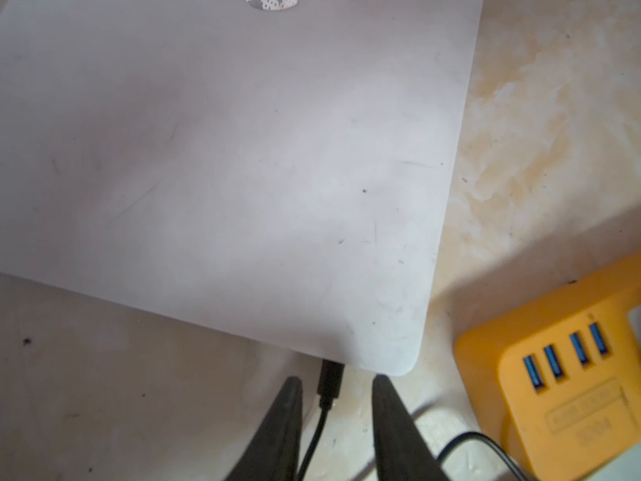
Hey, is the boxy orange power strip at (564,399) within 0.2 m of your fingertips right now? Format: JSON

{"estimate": true}

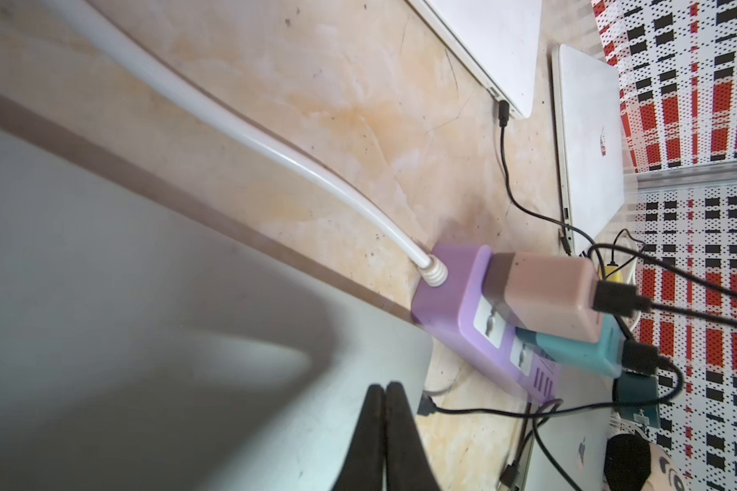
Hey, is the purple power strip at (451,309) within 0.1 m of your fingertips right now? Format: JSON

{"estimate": true}

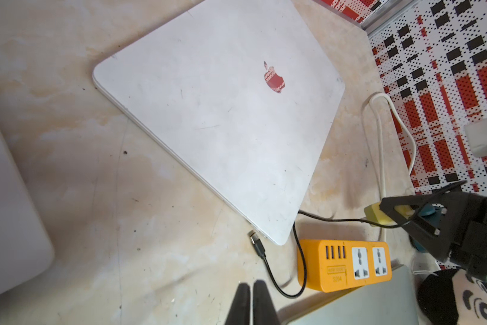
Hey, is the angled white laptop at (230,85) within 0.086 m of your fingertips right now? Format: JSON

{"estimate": false}

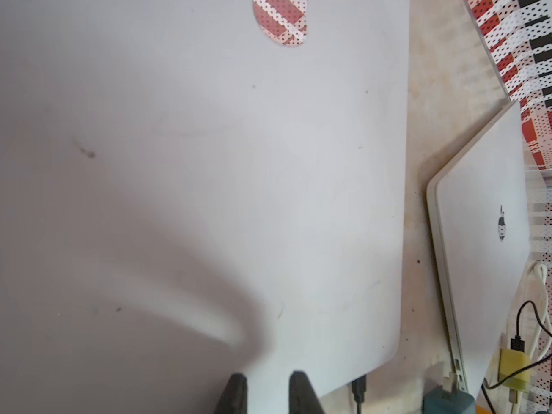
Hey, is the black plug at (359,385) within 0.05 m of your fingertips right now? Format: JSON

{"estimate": false}

